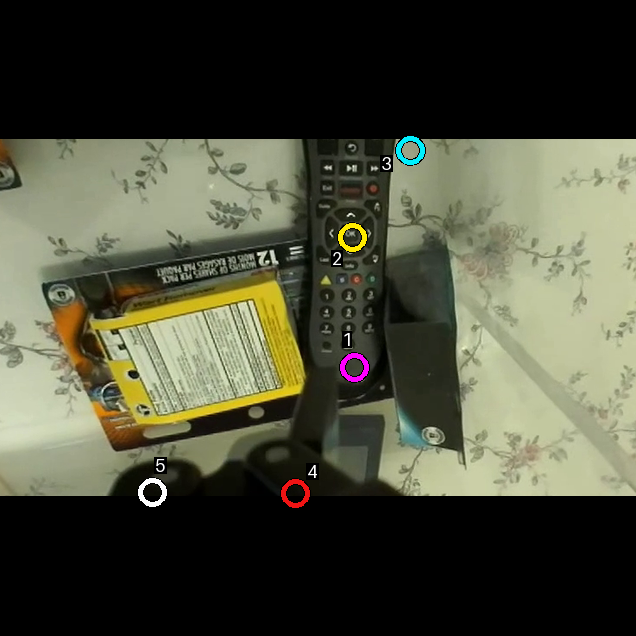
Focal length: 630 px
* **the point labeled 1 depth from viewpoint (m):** 0.397
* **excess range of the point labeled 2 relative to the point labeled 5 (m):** 0.258
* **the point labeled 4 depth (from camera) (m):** 0.104
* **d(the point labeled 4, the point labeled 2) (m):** 0.272
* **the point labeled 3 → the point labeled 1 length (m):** 0.137
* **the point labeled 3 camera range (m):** 0.376
